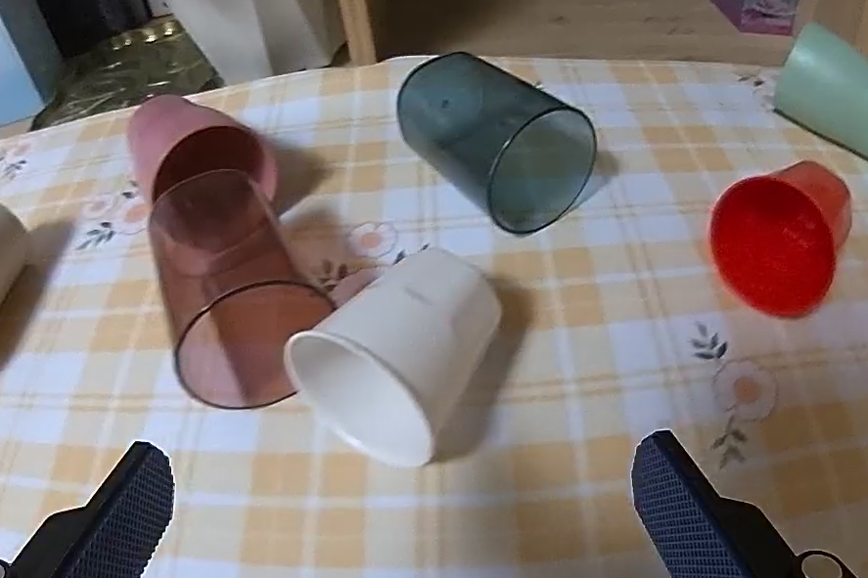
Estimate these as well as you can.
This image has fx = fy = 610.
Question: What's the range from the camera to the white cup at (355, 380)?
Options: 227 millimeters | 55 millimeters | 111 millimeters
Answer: 227 millimeters

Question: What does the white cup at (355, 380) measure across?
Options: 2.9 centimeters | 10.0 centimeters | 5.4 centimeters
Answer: 5.4 centimeters

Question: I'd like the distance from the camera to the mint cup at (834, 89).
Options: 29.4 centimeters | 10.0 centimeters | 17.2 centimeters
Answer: 29.4 centimeters

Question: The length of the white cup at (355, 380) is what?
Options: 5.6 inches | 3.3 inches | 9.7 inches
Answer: 3.3 inches

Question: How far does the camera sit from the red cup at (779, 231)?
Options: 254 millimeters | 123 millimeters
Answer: 254 millimeters

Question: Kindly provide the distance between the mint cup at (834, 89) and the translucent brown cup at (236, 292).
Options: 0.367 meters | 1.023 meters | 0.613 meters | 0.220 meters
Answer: 0.367 meters

